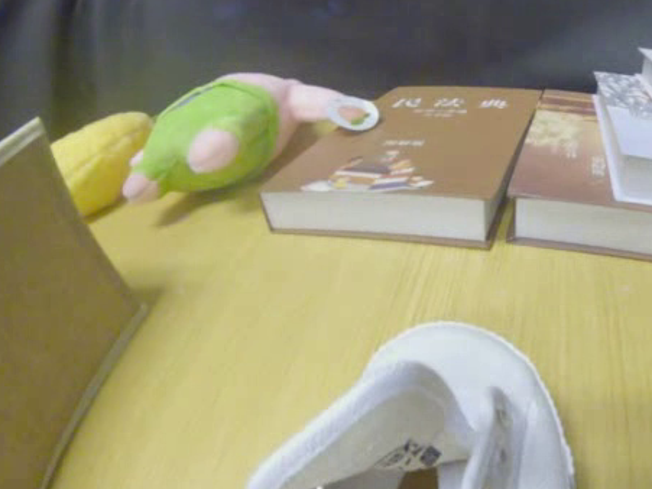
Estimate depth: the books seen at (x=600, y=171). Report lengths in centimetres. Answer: About 28 cm
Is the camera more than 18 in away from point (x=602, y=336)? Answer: No
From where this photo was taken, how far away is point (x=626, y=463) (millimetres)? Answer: About 143 mm
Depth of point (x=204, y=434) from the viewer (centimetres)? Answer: About 22 cm
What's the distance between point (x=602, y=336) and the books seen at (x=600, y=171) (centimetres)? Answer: About 14 cm
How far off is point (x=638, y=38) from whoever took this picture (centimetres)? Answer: About 51 cm
